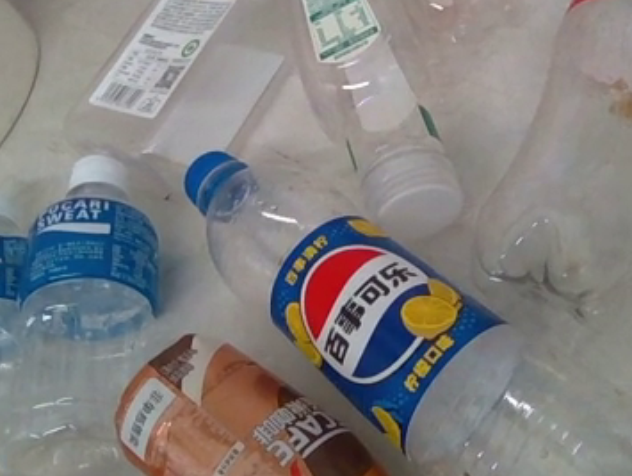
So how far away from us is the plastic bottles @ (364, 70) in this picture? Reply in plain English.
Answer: The depth at the plastic bottles @ (364, 70) is 0.305 m.
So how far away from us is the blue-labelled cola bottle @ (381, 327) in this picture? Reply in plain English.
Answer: The depth at the blue-labelled cola bottle @ (381, 327) is 0.236 m.
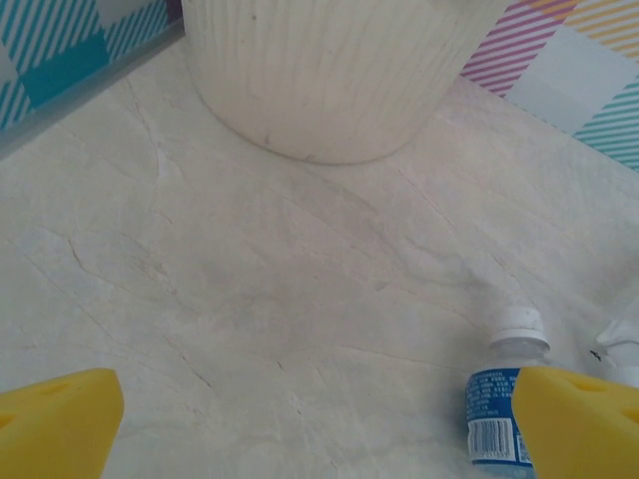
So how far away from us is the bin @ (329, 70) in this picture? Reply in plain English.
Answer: The depth at the bin @ (329, 70) is 0.231 m.
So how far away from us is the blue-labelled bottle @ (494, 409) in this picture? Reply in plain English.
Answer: The depth at the blue-labelled bottle @ (494, 409) is 0.199 m.
